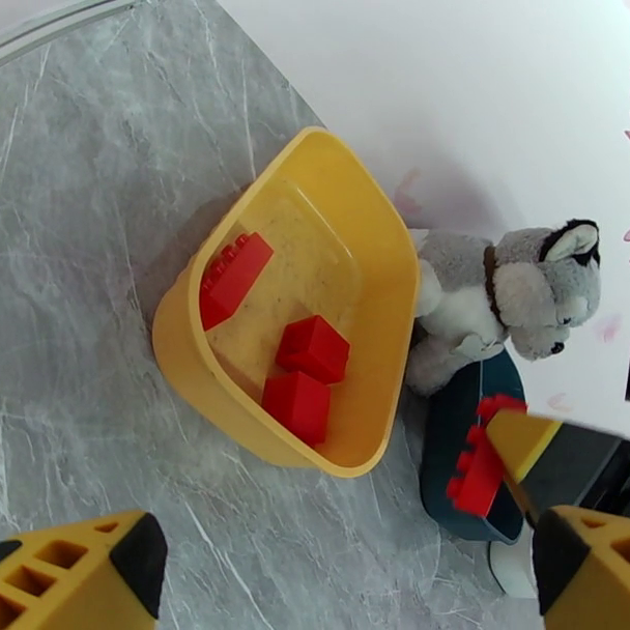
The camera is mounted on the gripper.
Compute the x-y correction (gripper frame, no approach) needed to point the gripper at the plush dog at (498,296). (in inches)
right 4.9 in, down 2.3 in
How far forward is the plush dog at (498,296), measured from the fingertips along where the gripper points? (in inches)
10.5 in
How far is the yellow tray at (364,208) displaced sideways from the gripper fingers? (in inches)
right 0.4 in
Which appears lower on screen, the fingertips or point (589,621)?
point (589,621)
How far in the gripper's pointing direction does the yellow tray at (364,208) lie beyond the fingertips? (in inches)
12.8 in
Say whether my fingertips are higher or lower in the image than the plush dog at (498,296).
lower
